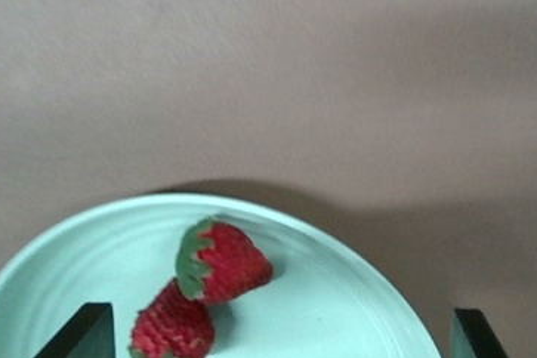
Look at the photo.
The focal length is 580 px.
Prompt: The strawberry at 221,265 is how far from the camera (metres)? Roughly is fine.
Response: 0.21 metres.

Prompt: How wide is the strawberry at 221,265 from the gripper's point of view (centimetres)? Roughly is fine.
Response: 3 centimetres.

